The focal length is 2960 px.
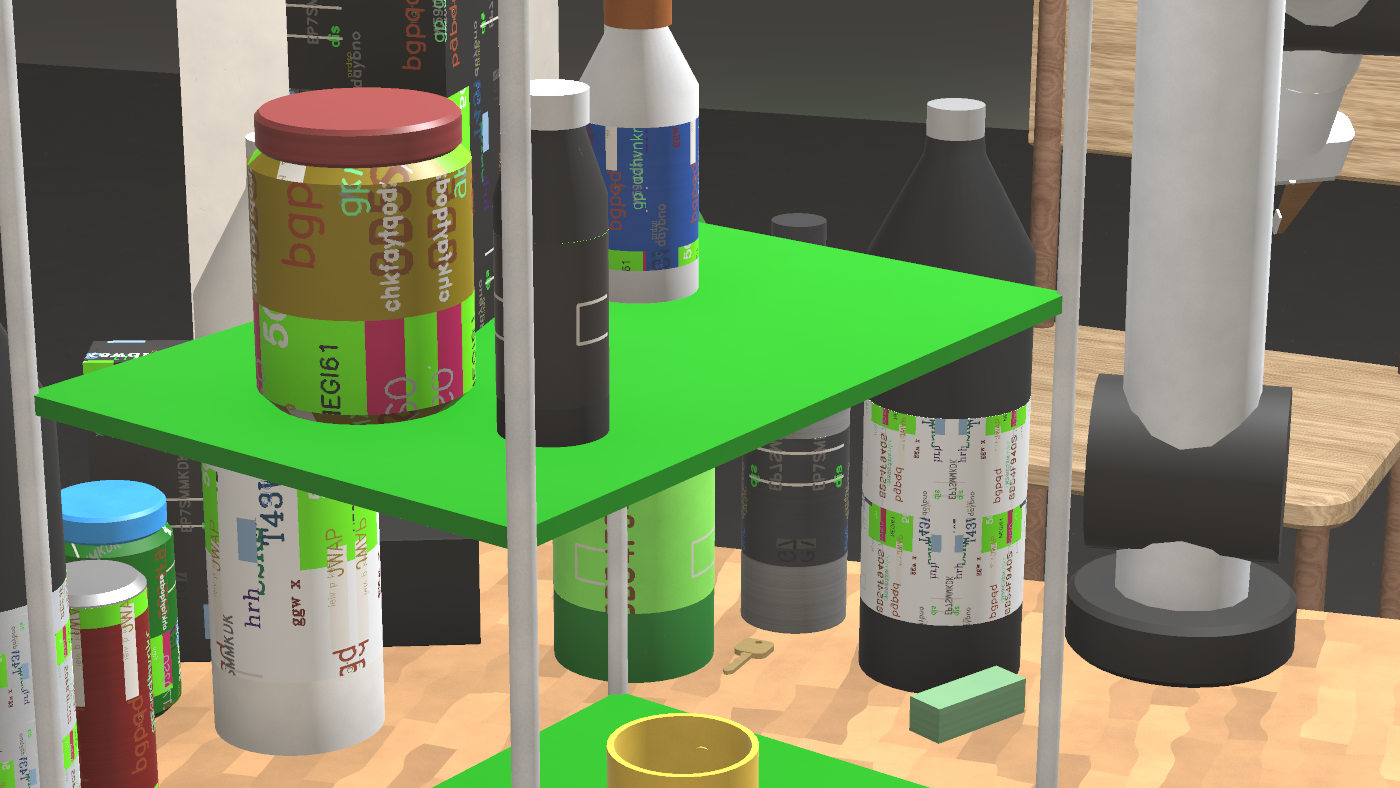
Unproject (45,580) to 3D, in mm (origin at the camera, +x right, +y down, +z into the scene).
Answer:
(-267, 76, 1206)

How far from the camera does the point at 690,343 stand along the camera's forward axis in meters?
1.254

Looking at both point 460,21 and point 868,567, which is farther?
point 868,567

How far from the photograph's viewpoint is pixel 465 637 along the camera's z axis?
1.636 meters

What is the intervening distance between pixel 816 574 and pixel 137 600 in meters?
0.432

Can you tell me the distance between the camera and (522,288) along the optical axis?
100.6 centimetres

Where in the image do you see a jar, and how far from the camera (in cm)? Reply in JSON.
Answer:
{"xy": [362, 255], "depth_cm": 112.2}

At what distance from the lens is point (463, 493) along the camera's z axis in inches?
42.32

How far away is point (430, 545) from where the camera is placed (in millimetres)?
1618

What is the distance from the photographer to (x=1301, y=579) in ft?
8.396

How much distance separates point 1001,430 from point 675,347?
336mm

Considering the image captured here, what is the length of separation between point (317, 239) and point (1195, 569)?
64.1 cm

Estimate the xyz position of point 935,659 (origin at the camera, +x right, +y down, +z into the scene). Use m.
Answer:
(0.125, 0.141, 1.569)

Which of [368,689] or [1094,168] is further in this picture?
[1094,168]

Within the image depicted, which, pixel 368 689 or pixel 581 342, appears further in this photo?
pixel 368 689

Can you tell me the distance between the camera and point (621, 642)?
1545mm

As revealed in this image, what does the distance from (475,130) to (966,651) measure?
47.2cm

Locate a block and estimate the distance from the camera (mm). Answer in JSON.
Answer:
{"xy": [967, 704], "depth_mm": 1523}

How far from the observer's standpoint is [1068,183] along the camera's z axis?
51.58 inches
